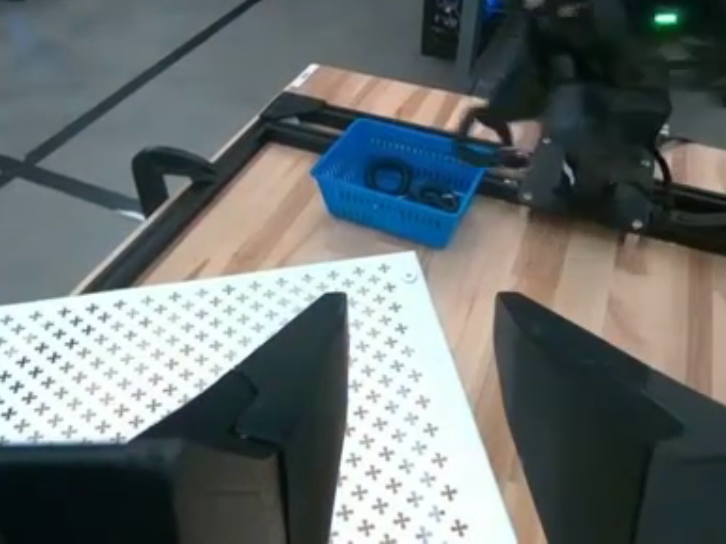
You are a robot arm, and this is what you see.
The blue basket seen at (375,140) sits 26.4 inches from the camera.
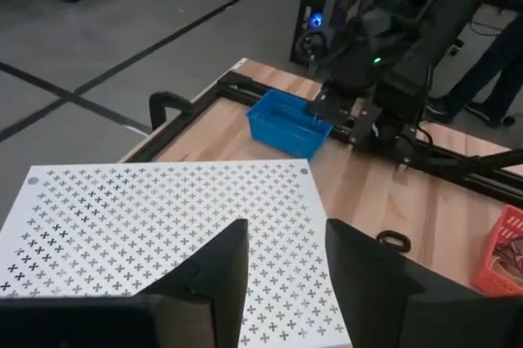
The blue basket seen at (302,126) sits 26.2 inches from the camera.
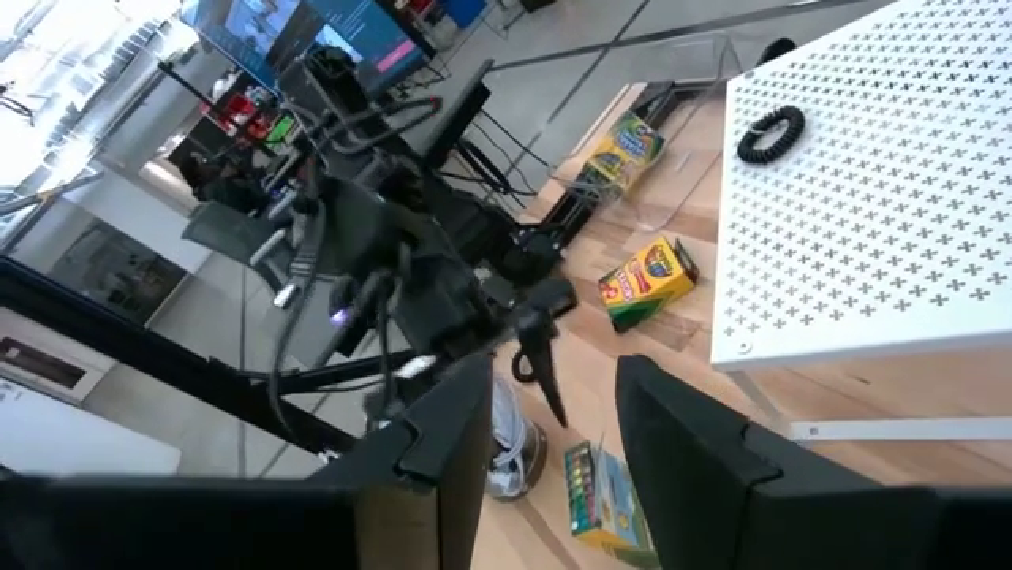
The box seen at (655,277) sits 23.0 inches from the camera.
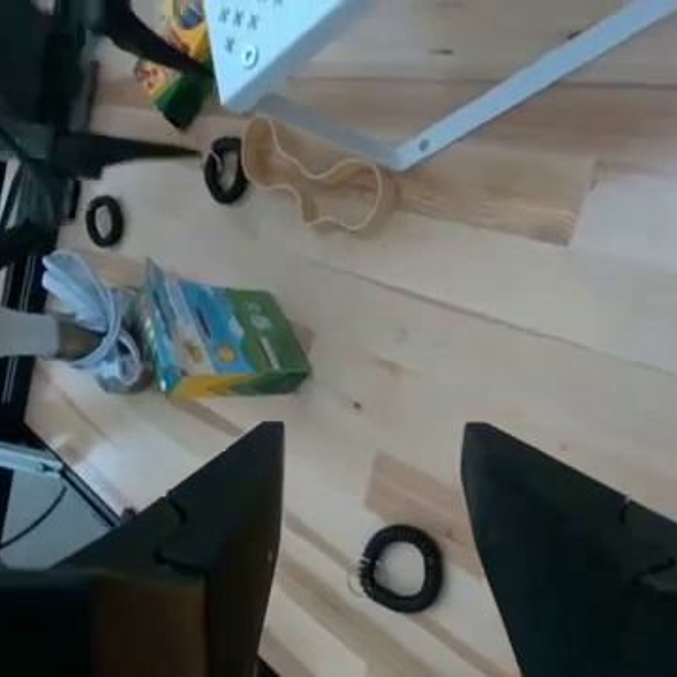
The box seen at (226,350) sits 14.7 inches from the camera.
